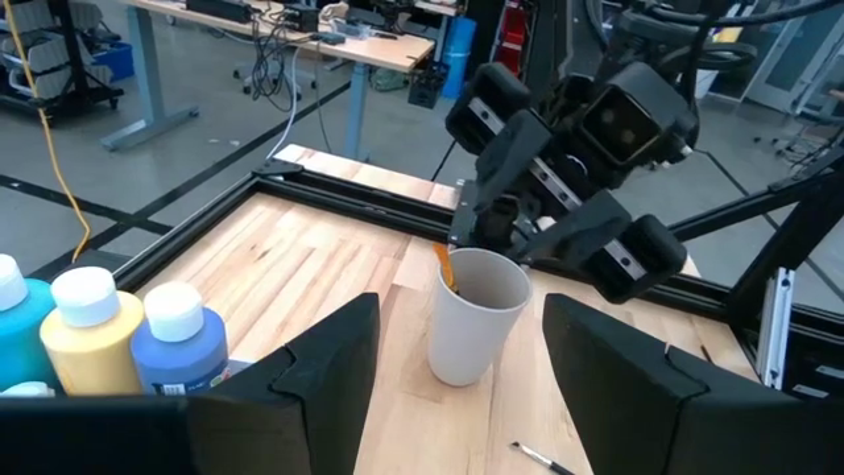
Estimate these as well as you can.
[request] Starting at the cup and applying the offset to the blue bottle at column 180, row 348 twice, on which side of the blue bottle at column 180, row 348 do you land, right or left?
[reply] left
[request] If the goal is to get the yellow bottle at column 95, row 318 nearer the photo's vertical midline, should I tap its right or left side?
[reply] left
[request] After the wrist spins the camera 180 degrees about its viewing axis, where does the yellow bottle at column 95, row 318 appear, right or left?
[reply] right
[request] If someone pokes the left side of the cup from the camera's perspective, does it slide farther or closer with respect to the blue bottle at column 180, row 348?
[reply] farther
